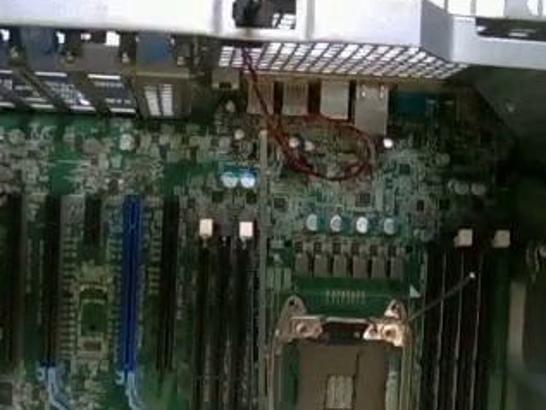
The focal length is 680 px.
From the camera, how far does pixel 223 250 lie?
35.9 cm

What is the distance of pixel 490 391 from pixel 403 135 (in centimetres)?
14.9

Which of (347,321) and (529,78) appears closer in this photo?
(529,78)

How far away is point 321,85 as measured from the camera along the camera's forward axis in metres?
0.34

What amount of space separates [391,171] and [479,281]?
77 mm

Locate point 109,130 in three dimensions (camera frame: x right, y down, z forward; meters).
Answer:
(-0.087, -0.040, 0.356)

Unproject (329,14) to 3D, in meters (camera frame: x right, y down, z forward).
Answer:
(0.017, -0.059, 0.218)

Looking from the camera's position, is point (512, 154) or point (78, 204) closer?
point (78, 204)

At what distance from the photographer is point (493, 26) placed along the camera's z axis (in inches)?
9.74

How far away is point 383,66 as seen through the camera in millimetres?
275

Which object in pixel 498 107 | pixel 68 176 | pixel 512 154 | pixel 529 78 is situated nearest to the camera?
pixel 529 78

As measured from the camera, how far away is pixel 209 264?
358mm

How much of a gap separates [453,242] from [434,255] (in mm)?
12

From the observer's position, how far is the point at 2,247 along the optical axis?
1.130ft

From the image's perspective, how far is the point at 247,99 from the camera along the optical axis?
0.36m

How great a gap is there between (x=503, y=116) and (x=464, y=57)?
4.22 inches

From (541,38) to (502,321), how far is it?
0.607 feet

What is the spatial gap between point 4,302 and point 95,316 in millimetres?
49

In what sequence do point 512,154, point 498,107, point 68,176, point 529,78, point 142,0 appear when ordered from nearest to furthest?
point 142,0 → point 529,78 → point 498,107 → point 68,176 → point 512,154

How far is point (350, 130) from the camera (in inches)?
14.29

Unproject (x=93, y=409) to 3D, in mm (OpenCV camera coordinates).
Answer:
(-96, 109, 350)

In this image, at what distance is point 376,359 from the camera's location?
0.37m
